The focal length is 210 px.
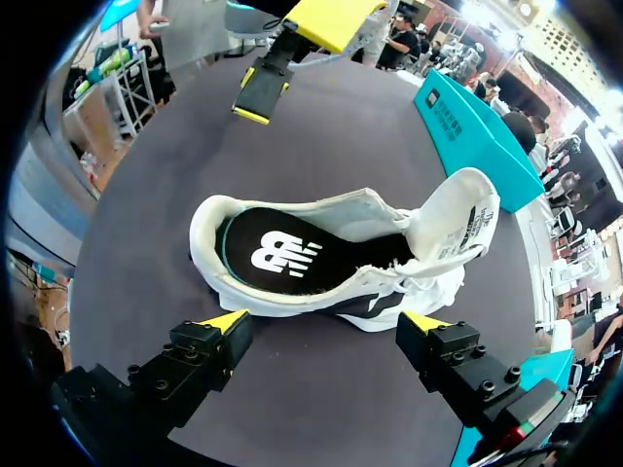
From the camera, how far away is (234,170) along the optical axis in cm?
25.1

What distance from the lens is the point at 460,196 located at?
10.0 cm

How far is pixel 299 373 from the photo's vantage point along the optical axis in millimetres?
177

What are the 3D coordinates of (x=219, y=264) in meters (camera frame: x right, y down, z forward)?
(-0.064, 0.015, 0.112)

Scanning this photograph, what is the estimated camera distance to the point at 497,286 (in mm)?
287

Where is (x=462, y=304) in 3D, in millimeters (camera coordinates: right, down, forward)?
(211, 99, 253)

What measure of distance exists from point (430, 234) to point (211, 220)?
136mm

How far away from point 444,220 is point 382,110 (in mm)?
423

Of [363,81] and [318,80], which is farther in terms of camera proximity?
[363,81]

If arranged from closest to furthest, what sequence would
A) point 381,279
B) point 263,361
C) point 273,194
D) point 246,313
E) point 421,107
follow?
point 246,313, point 381,279, point 263,361, point 273,194, point 421,107

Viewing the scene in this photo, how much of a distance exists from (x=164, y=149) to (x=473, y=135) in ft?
1.814

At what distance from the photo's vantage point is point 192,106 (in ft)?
0.952

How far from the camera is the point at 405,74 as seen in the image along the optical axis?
149.2 centimetres

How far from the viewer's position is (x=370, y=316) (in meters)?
0.175

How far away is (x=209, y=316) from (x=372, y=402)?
0.204m

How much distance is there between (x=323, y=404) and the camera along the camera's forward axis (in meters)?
0.167

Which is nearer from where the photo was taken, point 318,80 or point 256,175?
point 256,175

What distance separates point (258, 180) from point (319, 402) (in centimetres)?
27.7

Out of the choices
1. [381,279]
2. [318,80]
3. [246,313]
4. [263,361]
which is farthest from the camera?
[318,80]

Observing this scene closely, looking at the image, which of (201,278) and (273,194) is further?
(273,194)

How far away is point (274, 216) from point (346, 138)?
25.4 cm

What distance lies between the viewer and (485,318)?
253 mm

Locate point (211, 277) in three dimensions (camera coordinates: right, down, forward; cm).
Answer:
(-7.2, 2.4, 11.3)
